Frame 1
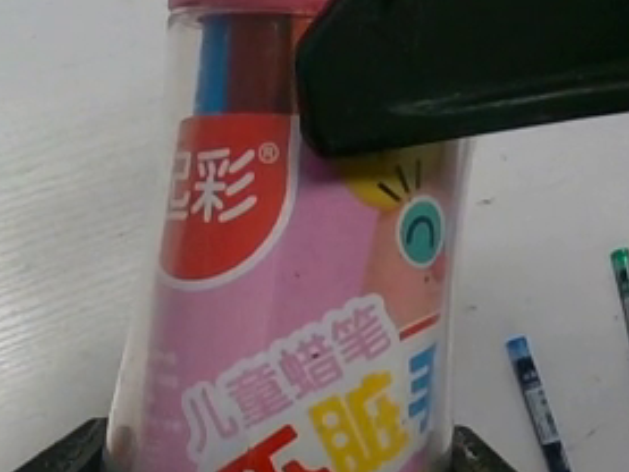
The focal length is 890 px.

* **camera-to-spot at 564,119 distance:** 10.3 centimetres.
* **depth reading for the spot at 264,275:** 10.6 centimetres.
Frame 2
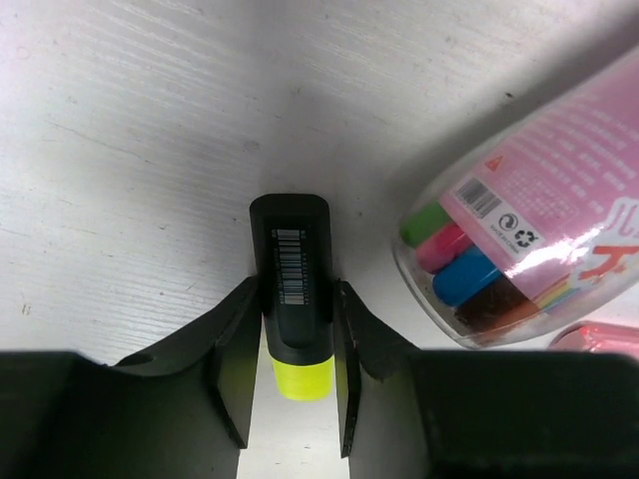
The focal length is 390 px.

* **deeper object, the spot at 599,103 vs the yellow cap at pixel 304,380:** The yellow cap at pixel 304,380.
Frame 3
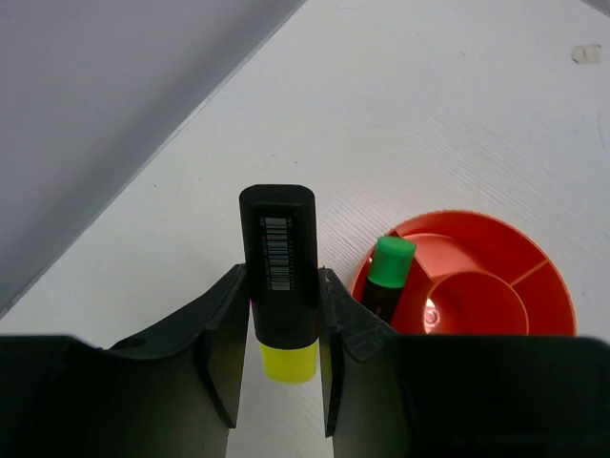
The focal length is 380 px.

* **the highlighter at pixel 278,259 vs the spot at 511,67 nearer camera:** The highlighter at pixel 278,259.
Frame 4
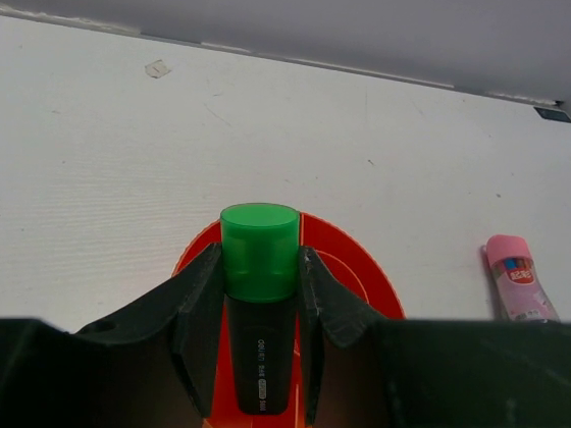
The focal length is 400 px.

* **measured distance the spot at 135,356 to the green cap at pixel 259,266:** 7.2 centimetres.
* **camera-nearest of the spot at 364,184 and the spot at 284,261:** The spot at 284,261.
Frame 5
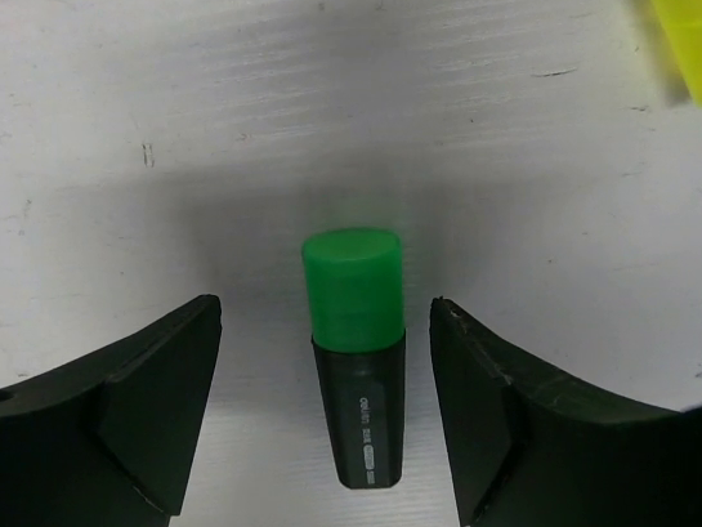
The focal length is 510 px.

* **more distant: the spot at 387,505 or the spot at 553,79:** The spot at 387,505.
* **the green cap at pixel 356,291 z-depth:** 13.4 centimetres.
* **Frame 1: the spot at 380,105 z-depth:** 9.9 centimetres.
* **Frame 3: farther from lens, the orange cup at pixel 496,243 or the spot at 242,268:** The orange cup at pixel 496,243.
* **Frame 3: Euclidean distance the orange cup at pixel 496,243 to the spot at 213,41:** 34.3 centimetres.
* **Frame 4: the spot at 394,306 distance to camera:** 25.5 centimetres.
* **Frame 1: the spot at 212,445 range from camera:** 10.5 centimetres.
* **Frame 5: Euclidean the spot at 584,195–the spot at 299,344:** 9.5 centimetres.
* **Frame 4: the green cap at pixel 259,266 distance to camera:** 12.6 centimetres.
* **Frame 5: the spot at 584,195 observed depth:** 13.7 centimetres.
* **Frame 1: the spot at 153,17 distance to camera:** 44.3 centimetres.
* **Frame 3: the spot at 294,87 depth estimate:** 39.3 centimetres.
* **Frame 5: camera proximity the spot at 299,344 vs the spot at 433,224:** The spot at 433,224.
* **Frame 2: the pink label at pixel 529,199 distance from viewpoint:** 8.6 centimetres.
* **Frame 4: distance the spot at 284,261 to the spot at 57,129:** 30.5 centimetres.
